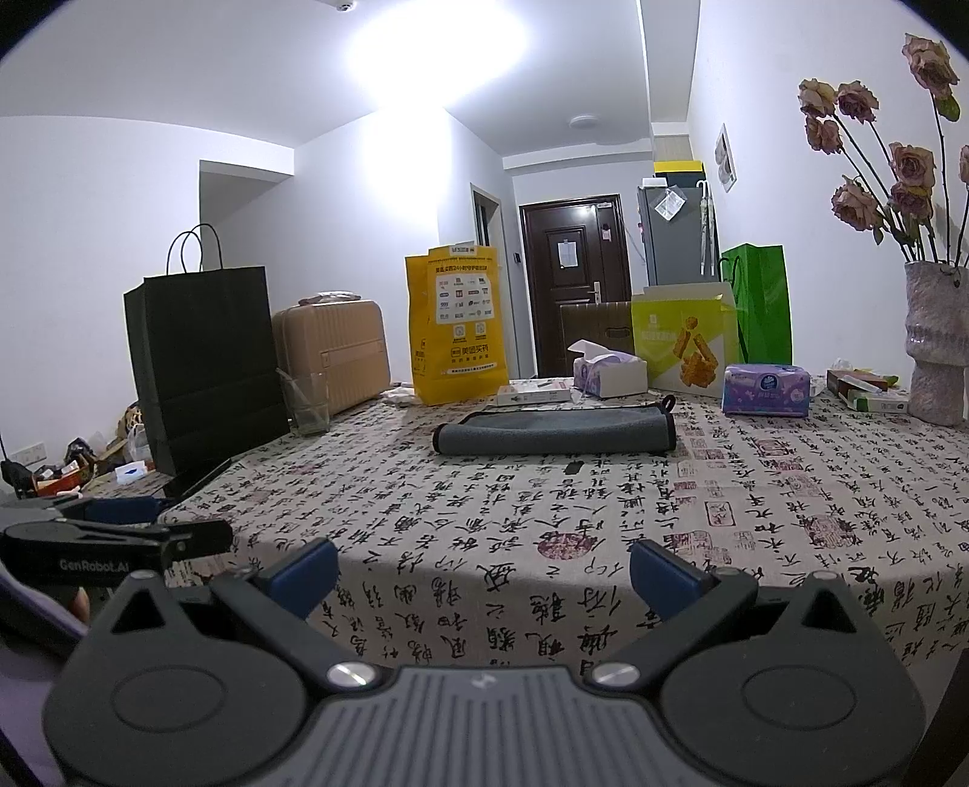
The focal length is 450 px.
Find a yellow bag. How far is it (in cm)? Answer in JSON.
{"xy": [455, 304], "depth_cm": 82.6}
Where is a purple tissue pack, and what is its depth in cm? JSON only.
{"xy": [755, 389], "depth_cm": 55.7}
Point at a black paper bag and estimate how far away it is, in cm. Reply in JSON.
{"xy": [200, 332], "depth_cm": 61.4}
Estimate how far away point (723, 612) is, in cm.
6.8
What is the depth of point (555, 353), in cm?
518.6
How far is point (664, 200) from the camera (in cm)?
284.1
